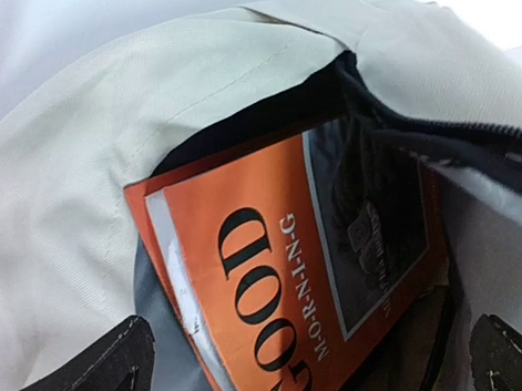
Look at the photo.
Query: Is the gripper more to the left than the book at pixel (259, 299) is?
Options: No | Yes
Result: No
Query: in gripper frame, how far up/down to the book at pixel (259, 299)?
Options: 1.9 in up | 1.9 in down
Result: 1.9 in down
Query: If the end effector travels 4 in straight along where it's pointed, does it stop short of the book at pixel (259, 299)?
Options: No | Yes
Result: No
